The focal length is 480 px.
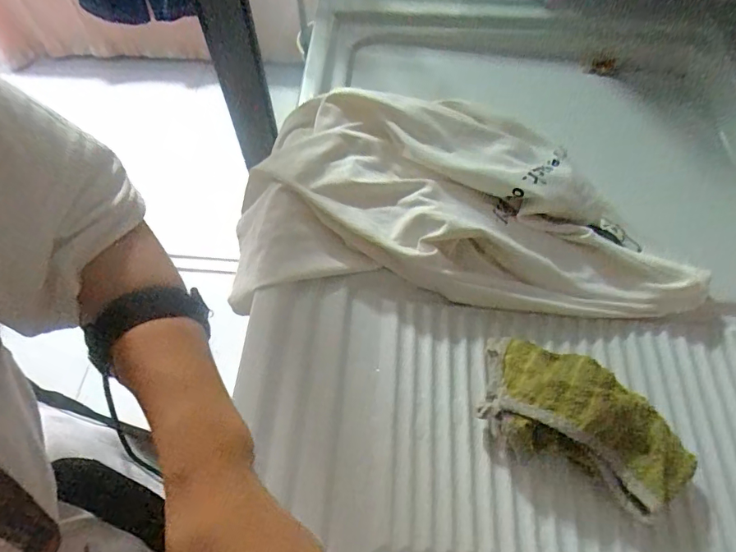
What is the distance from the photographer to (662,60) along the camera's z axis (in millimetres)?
612

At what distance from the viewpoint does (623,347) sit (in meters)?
0.42

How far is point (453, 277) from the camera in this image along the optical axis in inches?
16.14

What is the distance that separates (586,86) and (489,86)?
0.13 m

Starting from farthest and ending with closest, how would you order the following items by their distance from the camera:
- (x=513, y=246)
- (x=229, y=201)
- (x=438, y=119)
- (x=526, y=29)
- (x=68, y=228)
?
(x=229, y=201), (x=526, y=29), (x=438, y=119), (x=513, y=246), (x=68, y=228)

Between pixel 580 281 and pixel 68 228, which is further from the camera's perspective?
pixel 580 281

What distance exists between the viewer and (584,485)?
0.35m

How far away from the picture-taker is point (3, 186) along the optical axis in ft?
0.75

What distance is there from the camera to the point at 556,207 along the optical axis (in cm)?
43.2

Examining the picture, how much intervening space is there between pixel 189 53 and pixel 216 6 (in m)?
1.31

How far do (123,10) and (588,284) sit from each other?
2.05 m

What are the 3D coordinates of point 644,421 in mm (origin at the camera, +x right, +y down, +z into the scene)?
(198, 104, 341)

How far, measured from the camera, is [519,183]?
1.395 feet

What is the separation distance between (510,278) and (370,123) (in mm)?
204

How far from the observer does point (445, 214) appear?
421 millimetres

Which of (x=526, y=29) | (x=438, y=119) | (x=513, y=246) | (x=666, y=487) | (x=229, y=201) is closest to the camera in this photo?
(x=666, y=487)

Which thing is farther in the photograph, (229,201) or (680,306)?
(229,201)

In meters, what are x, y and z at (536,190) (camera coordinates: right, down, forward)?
(0.150, -0.076, 0.425)

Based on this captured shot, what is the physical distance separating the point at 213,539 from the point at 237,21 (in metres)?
0.73

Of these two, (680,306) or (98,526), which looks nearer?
(98,526)

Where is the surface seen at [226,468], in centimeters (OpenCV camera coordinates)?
(-7.2, 9.8, 24.2)

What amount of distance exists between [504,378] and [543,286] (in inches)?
4.08

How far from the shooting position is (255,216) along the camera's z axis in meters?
0.47
